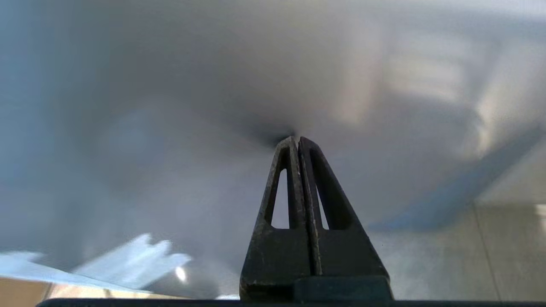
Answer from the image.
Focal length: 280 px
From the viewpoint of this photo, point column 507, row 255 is 101.8 cm away.
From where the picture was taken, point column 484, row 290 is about 98.2 cm away.
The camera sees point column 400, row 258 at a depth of 107.7 cm.
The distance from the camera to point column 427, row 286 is 101.4 cm.
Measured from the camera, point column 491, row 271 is 100.3 cm away.
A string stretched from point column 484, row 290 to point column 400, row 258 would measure 28.7 cm.
